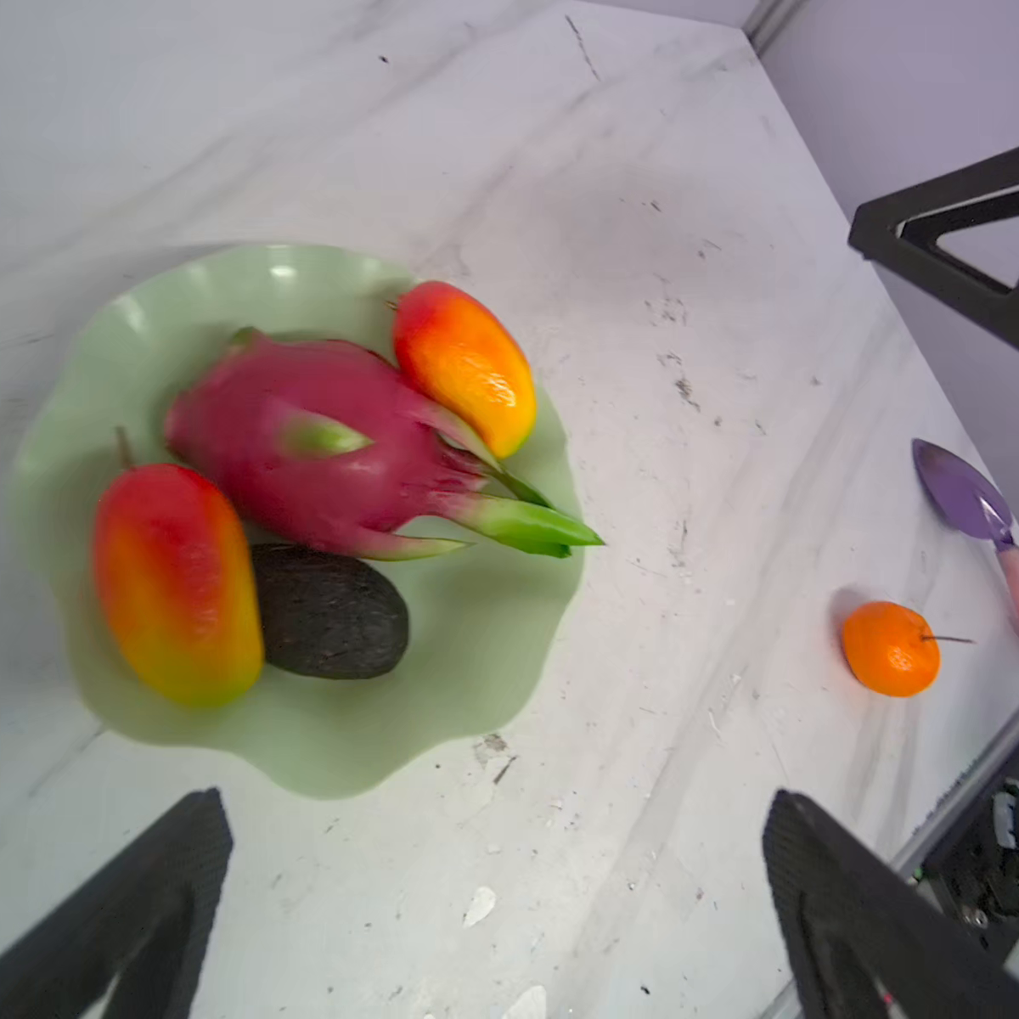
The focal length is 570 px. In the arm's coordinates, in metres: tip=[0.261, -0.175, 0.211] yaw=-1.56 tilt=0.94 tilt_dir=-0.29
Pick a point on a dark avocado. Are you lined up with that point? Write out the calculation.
Dark avocado: pixel (333, 610)
Spot straight below the gripper: (357, 800)
Offset right in the image ≈ -0.015 m
Offset up in the image ≈ 0.066 m
Image right, in the arm's axes = (cos(yaw), sin(yaw)) = (cos(-1.56), sin(-1.56)) = (0.011, -1.000)
Image up, in the arm's axes = (-sin(yaw), cos(yaw)) = (1.000, 0.011)
Move = offset right × image right + offset up × image up = -0.015 × (0.011, -1.000) + 0.066 × (1.000, 0.011) = (0.066, 0.016) m
New position = tip + move = (0.261, -0.175) + (0.066, 0.016) = (0.327, -0.159) m
Length of the move = √(0.066² + 0.016²) = 0.068 m
Lined up (within 0.02 m)? 0.068 ≥ 0.02, so no
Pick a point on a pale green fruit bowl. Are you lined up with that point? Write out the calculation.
Pale green fruit bowl: pixel (327, 734)
Spot straight below the gripper: (357, 800)
Offset right in the image ≈ -0.011 m
Offset up in the image ≈ 0.022 m
Image right, in the arm's axes = (cos(yaw), sin(yaw)) = (cos(-1.56), sin(-1.56)) = (0.011, -1.000)
Image up, in the arm's axes = (-sin(yaw), cos(yaw)) = (1.000, 0.011)
Move = offset right × image right + offset up × image up = -0.011 × (0.011, -1.000) + 0.022 × (1.000, 0.011) = (0.022, 0.011) m
New position = tip + move = (0.261, -0.175) + (0.022, 0.011) = (0.283, -0.164) m
Length of the move = √(0.022² + 0.011²) = 0.025 m
Lined up (within 0.02 m)? 0.025 ≥ 0.02, so no
